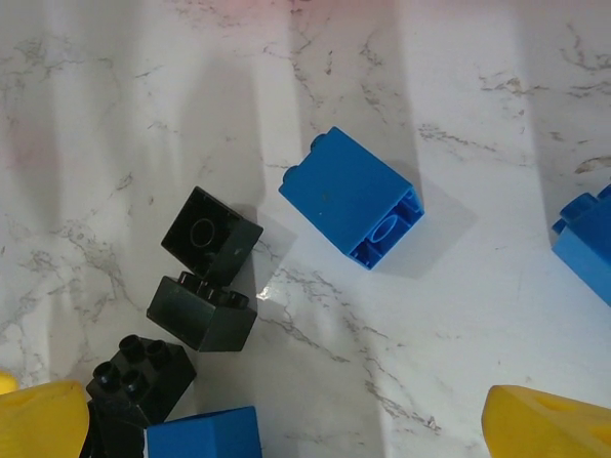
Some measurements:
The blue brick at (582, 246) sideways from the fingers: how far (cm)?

right by 8.0

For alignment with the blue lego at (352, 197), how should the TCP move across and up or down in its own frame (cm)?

right by 2.2 / up by 3.0

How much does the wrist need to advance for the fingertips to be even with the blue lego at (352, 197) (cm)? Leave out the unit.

6.3

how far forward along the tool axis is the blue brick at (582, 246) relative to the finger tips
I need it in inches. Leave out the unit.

1.2

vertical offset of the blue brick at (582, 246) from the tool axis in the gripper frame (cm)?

up by 2.7

